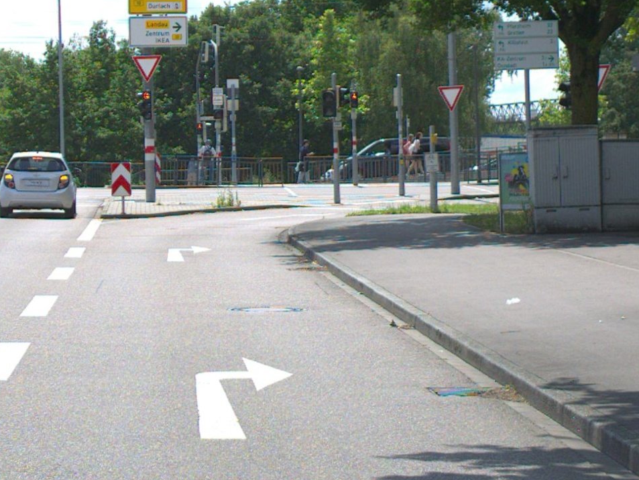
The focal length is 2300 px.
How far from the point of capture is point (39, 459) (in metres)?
11.3

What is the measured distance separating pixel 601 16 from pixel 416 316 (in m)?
18.8

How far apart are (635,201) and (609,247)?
491cm

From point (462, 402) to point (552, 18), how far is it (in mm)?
31271

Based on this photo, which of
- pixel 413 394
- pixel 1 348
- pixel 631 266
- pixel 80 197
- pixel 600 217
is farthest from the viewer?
pixel 80 197

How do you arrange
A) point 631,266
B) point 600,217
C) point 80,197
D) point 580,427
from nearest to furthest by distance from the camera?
point 580,427 < point 631,266 < point 600,217 < point 80,197

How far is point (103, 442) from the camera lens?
1207 centimetres

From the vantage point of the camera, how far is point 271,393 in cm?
1459

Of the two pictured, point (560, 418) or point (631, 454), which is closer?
point (631, 454)

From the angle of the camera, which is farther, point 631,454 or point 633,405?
point 633,405

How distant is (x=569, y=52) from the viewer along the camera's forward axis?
36.1m

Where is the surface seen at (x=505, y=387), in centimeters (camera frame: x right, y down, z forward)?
(122, 96, 1528)

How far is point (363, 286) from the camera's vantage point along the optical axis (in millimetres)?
26123

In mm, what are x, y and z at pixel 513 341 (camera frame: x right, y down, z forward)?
(1467, 758, 17465)

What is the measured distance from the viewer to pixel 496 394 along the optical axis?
14767 millimetres

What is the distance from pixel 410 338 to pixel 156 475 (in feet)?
27.1

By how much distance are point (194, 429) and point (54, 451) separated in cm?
111

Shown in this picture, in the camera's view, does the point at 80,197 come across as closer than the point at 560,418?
No

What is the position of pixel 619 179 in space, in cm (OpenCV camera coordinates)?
(453, -91, 3508)

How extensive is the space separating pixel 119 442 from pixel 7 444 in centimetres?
60

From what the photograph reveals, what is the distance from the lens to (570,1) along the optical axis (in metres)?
38.5

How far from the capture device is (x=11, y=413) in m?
13.4

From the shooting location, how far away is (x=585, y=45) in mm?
39716
